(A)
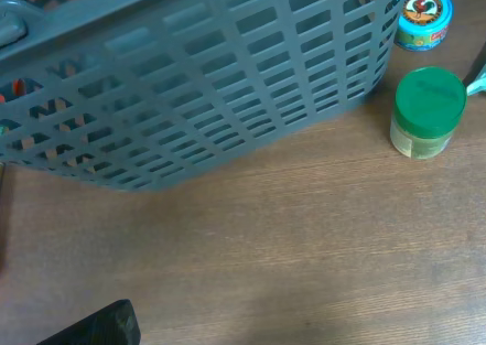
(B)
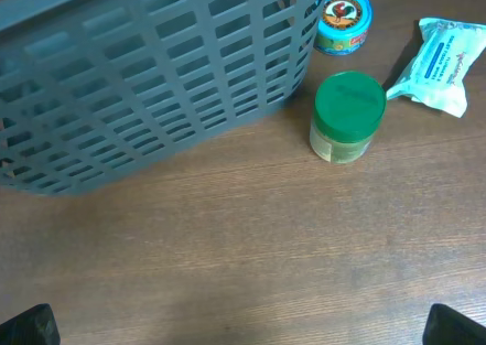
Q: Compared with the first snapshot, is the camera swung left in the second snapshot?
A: no
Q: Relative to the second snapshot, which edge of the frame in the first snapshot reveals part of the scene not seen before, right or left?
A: left
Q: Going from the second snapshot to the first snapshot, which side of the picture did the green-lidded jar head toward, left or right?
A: right
